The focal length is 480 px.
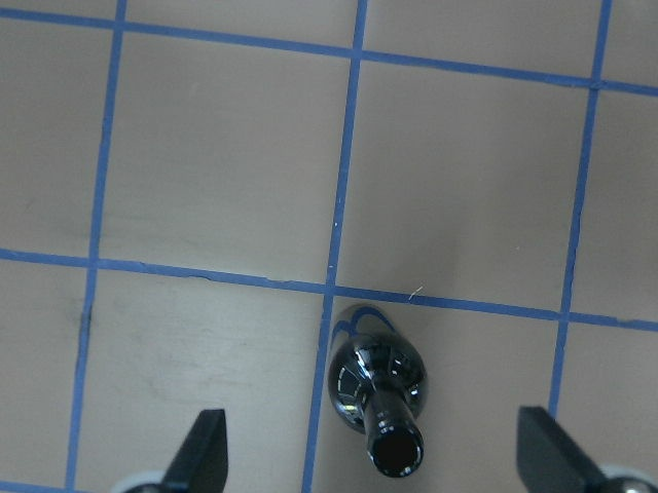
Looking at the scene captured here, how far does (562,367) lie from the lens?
0.488 m

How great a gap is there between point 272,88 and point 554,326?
376 millimetres

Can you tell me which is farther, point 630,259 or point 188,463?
point 630,259

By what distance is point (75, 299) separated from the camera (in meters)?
0.483

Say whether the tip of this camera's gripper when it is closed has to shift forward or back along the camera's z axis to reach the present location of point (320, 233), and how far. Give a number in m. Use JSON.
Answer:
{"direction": "forward", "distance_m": 0.324}

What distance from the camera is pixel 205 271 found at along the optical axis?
1.589ft

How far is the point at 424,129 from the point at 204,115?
224 mm

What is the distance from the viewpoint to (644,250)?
487 mm

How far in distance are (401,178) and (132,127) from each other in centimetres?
27.8

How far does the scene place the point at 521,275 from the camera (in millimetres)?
487

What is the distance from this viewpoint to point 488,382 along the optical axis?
0.488 meters

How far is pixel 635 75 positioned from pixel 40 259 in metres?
0.636

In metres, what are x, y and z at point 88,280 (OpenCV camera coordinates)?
(-0.249, 0.036, 0.483)

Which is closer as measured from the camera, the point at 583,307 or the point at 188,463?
the point at 188,463

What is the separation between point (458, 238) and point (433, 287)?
5.5cm

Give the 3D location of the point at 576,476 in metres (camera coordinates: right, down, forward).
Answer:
(0.057, 0.054, 0.111)

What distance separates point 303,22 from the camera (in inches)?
18.95

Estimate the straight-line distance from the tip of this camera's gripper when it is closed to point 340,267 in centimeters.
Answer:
32.7

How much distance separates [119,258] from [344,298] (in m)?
0.233

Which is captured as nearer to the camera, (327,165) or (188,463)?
(188,463)

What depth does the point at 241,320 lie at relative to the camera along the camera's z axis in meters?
0.485

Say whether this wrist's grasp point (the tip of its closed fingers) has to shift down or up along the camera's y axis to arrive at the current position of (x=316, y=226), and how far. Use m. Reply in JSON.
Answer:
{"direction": "up", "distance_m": 0.078}

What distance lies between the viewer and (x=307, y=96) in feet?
1.584

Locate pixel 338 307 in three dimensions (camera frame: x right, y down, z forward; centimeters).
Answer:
(0.5, 6.3, 48.6)

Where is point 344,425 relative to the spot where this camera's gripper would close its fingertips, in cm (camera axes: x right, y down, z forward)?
(0.0, 12.6, 32.7)
